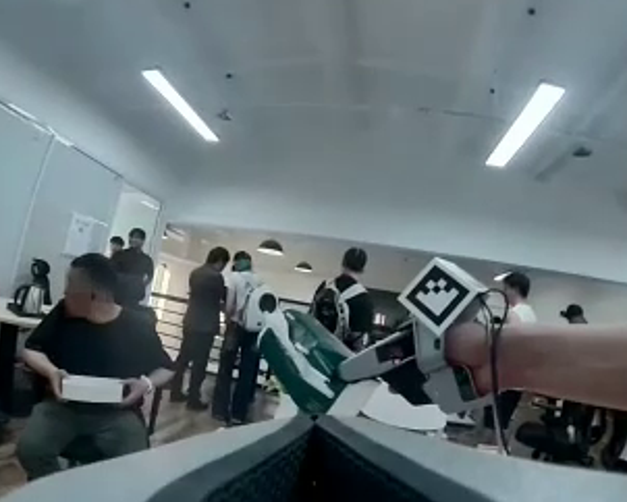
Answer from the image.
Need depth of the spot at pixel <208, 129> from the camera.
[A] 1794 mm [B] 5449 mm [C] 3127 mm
C
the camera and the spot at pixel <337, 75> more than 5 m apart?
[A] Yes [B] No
B
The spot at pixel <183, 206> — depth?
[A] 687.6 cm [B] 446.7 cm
B
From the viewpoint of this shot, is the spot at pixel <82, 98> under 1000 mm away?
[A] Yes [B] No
B
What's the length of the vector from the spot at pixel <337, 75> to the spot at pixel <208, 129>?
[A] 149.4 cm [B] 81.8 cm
A
